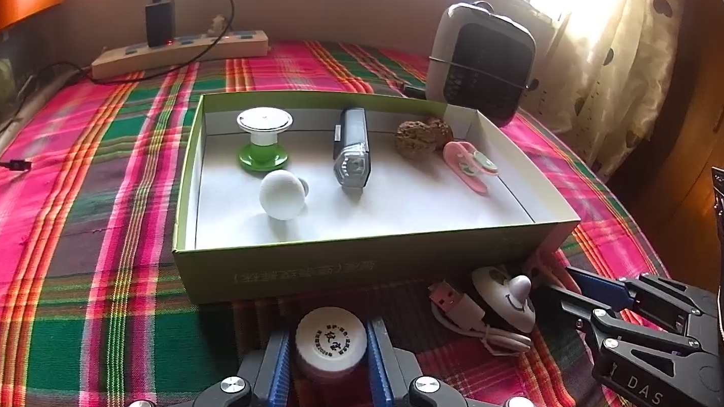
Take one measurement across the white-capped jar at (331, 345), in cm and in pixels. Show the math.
Real span ≈ 2.8 cm
Opposite edges: (331, 306), (331, 380)
Apparent span = 380 - 306 = 74 px
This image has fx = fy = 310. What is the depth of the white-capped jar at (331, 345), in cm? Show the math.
Distance = focal length * real span / apparent span = 310 * 2.8 / 74 = 11.7 cm
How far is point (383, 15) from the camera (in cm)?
44.8
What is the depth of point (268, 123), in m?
0.172
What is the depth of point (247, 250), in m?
0.107
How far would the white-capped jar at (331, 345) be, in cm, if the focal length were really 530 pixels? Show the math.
Distance = focal length * real span / apparent span = 530 * 2.8 / 74 = 20.1 cm
